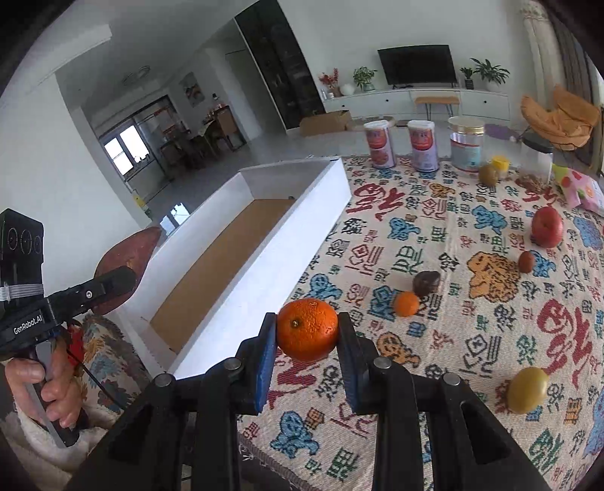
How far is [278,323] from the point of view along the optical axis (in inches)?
4.50

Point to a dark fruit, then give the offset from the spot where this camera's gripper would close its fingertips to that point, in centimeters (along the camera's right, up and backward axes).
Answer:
[425,283], offset (15.1, 0.6, -13.7)

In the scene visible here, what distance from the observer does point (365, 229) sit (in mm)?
416

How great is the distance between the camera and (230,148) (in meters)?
3.93

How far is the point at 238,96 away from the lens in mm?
3556

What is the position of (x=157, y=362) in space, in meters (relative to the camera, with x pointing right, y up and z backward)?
(-0.184, -0.128, -0.227)

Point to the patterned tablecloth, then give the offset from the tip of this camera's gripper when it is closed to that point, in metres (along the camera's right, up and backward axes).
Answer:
(453,324), offset (0.183, -0.044, -0.110)

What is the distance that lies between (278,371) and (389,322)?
15.8 centimetres

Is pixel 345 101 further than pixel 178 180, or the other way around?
pixel 178 180

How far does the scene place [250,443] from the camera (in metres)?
0.22

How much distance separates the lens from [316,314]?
0.11 metres

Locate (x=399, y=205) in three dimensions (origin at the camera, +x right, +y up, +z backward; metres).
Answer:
(0.187, 0.109, -0.429)

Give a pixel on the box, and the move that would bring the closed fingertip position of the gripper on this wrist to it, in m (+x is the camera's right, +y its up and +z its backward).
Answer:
(302, 234), offset (-0.007, 0.077, -0.243)

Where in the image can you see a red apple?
(547, 226)

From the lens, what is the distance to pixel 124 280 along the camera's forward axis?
13.8 cm

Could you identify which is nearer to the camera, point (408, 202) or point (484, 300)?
point (484, 300)

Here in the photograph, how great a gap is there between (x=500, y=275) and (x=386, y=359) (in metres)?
0.30

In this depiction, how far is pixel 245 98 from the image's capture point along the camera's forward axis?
367.0 cm

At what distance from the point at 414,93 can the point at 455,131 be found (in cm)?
242.6

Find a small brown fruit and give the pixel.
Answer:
(525,261)

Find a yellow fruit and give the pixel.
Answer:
[527, 390]

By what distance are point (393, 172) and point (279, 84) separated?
3.27m

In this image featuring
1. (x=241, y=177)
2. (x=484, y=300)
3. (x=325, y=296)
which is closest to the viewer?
(x=484, y=300)
